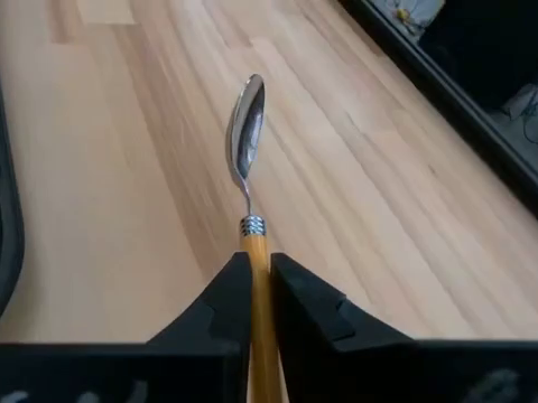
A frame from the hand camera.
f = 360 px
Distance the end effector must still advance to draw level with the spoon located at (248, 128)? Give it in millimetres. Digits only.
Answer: 40
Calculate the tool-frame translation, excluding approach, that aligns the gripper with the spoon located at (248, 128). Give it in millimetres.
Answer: 3 to the left and 35 up
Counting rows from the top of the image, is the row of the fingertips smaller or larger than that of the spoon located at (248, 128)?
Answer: larger
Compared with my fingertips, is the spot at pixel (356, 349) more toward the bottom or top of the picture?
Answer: bottom
